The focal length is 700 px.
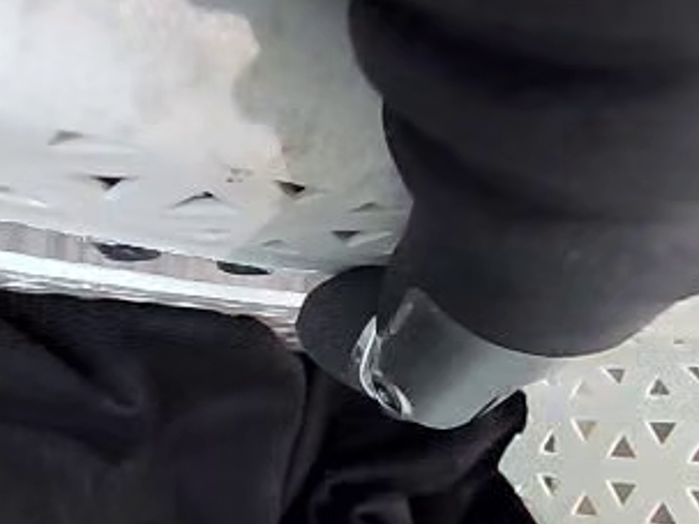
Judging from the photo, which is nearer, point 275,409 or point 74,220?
point 74,220

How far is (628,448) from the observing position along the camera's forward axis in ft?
0.626

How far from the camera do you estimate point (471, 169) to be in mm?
65

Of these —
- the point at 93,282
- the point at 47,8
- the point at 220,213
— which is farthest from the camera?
the point at 93,282

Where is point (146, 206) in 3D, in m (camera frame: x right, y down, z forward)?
(-0.026, -0.007, 0.087)

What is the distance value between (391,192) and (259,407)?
0.088m

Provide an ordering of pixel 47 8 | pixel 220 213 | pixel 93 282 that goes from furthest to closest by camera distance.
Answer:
1. pixel 93 282
2. pixel 220 213
3. pixel 47 8

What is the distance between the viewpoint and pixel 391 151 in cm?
7.4

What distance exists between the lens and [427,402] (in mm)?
97

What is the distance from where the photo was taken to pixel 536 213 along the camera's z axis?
0.066 metres

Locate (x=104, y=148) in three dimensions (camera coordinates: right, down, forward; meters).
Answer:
(-0.025, -0.011, 0.068)

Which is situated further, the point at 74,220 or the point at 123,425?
the point at 123,425

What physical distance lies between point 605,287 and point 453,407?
33 millimetres

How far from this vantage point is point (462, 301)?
0.079 meters

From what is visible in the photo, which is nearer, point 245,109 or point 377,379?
point 245,109

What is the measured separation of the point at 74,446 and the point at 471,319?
0.097 m

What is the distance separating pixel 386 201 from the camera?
8.7cm

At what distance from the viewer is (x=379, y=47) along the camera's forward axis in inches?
2.42

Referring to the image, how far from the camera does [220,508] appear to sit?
0.497ft

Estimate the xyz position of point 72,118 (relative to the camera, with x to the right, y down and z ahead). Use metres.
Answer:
(-0.025, -0.013, 0.061)

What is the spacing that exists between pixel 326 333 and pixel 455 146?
0.202ft

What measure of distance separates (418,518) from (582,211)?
0.491 feet

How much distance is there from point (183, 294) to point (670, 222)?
99mm
